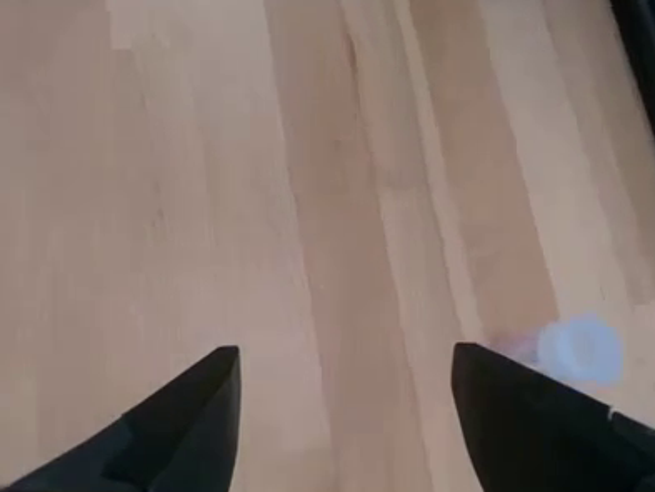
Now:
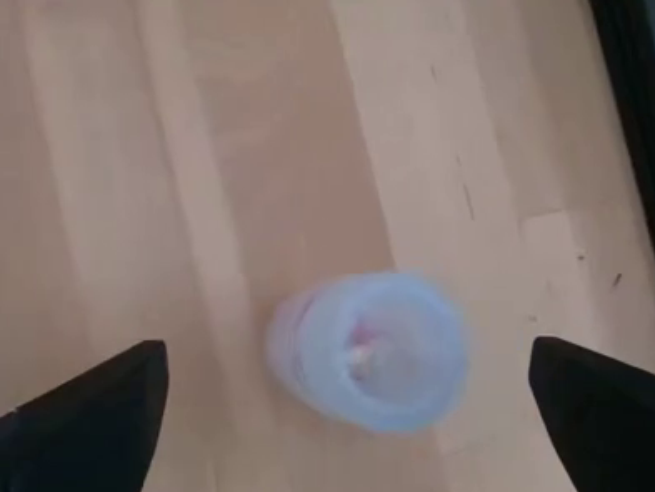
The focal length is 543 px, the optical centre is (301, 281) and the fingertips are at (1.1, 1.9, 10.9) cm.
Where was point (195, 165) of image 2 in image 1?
[458, 268]
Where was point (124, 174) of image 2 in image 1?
[425, 272]
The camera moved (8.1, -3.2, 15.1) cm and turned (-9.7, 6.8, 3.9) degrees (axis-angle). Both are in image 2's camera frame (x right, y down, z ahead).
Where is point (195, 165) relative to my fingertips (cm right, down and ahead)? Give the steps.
Match in image 1: (458, 268)
Lens distortion: small
With the camera's turn undone = (458, 268) rotated by (9.7, -6.8, -3.9) degrees = (388, 168)
Shift in x = 388 - 195 = 193 px
Pixels from centre = 388 - 301 = 87 px
Depth = (focal length · move right - pixels from centre · move ahead) / shift = (543 · 8.1 - 87 · 15.1) / 193 = (4398.3 - 1313.7) / 193 = 3084.6 / 193 = 16.0 cm
Right of the camera = (x - centre x) · depth / focal length = (195 - 301) · 16.0 / 543 = -3.1 cm
Down from the camera = (y - centre y) · depth / focal length = (165 - 281) · 16.0 / 543 = -3.4 cm
Offset = (right, down, depth) - fingertips = (-3.1, -3.4, 16.0) - (1.1, 1.9, 10.9) = (-4.2, -5.3, 5.1) cm
Between the fingers? no
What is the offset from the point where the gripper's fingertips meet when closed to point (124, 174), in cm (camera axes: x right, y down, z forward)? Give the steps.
Match in image 1: (425, 272)
Lens distortion: small
With the camera's turn undone = (425, 272) rotated by (9.7, -6.8, -3.9) degrees = (356, 174)
Shift in x = 356 - 124 = 232 px
Pixels from centre = 356 - 301 = 55 px
Depth = (focal length · move right - pixels from centre · move ahead) / shift = (543 · 8.1 - 55 · 15.1) / 232 = (4398.3 - 830.5) / 232 = 3567.8 / 232 = 15.4 cm
Right of the camera = (x - centre x) · depth / focal length = (124 - 301) · 15.4 / 543 = -5.0 cm
Down from the camera = (y - centre y) · depth / focal length = (174 - 281) · 15.4 / 543 = -3.0 cm
Offset = (right, down, depth) - fingertips = (-5.0, -3.0, 15.4) - (1.1, 1.9, 10.9) = (-6.1, -4.9, 4.5) cm
Between the fingers? no
